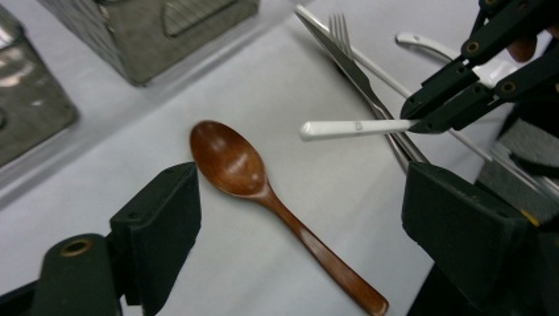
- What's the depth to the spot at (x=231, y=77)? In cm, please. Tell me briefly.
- The depth of the spot at (x=231, y=77) is 25.1 centimetres.
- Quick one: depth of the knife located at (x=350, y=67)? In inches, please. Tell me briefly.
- The estimated depth of the knife located at (x=350, y=67) from the camera is 10.5 inches.
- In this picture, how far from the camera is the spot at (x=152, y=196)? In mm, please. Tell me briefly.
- The depth of the spot at (x=152, y=196) is 76 millimetres.
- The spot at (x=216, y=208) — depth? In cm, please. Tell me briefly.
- The estimated depth of the spot at (x=216, y=208) from the camera is 20.2 centimetres.
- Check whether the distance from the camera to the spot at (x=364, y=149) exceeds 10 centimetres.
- yep
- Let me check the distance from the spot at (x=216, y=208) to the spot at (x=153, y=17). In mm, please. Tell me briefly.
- A string stretched from the spot at (x=216, y=208) to the spot at (x=153, y=17) would measure 134 millimetres.
